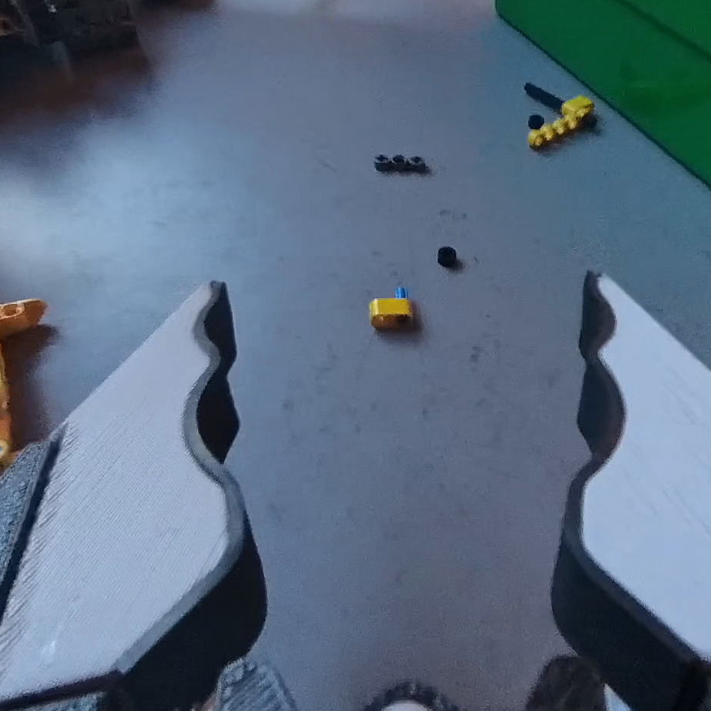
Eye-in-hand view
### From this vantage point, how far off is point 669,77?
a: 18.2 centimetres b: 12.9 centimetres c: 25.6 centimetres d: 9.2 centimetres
c

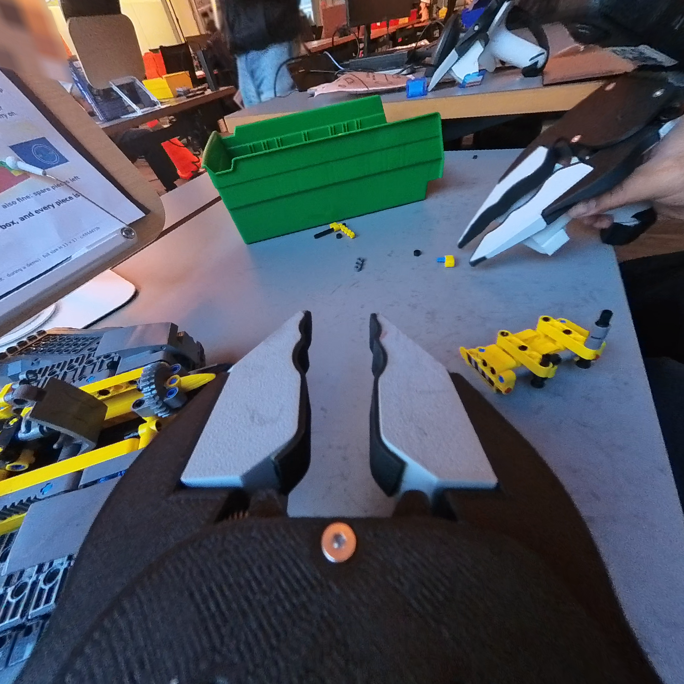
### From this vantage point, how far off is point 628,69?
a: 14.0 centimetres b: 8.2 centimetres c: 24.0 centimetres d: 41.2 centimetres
d

